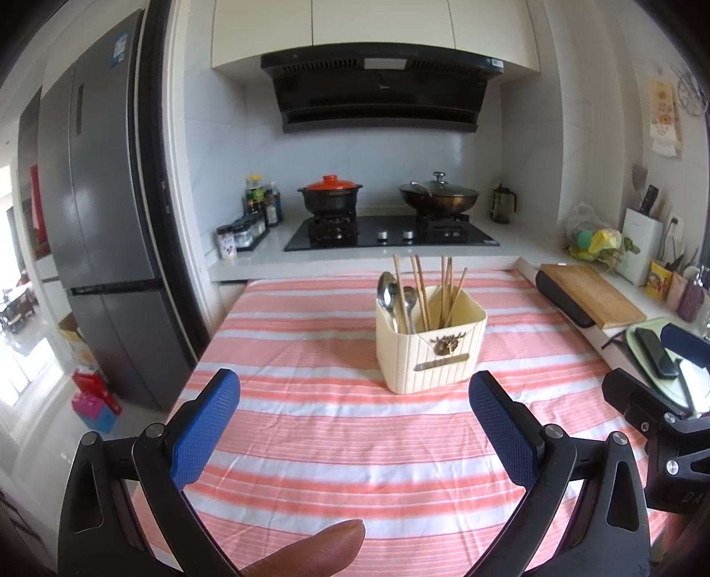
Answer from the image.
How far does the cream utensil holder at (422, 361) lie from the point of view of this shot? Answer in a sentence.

The picture puts the cream utensil holder at (422, 361) at a depth of 394 mm.

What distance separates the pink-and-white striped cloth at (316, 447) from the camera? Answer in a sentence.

The distance between the camera and the pink-and-white striped cloth at (316, 447) comes out to 343 mm.

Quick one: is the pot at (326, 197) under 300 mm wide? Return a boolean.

True

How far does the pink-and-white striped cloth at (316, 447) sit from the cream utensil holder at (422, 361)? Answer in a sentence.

Taking depth into account, the cream utensil holder at (422, 361) and the pink-and-white striped cloth at (316, 447) are 201 mm apart.

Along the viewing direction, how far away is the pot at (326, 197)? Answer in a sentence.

The pot at (326, 197) is at a depth of 943 mm.

